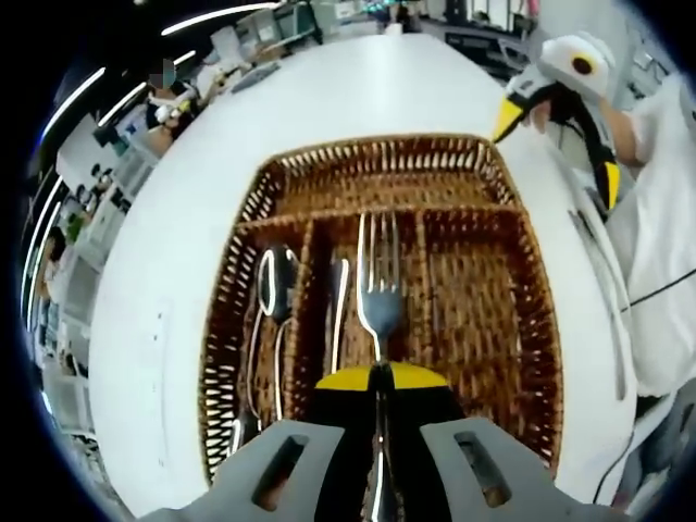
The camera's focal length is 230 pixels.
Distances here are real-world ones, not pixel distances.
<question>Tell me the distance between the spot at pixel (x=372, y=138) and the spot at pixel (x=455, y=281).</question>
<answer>6.3 inches</answer>
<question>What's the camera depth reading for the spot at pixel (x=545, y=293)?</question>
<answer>4.6 inches</answer>
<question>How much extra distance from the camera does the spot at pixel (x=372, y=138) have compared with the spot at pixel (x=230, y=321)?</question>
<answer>1.5 inches</answer>
